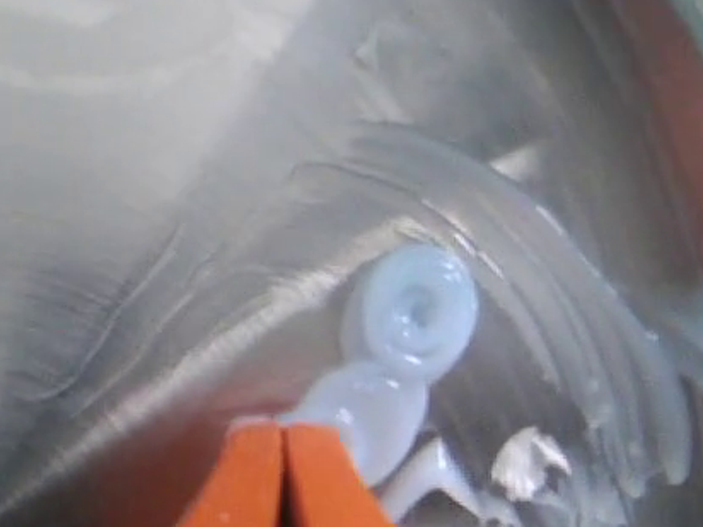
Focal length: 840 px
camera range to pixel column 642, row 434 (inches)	5.5
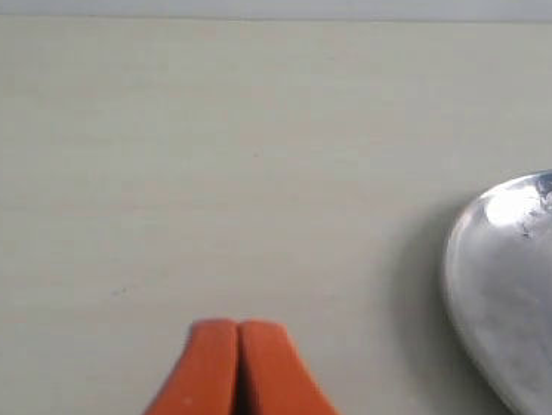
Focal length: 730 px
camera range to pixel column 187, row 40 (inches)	23.7
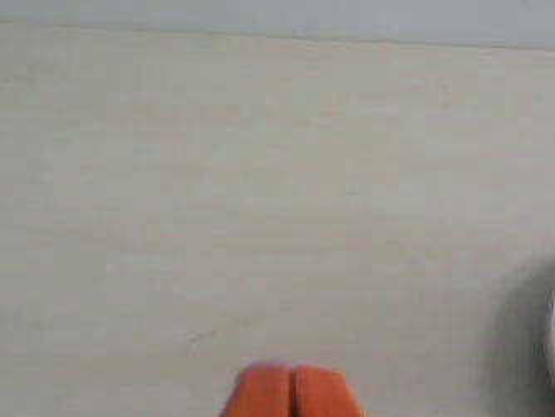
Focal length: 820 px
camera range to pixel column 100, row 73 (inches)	22.8
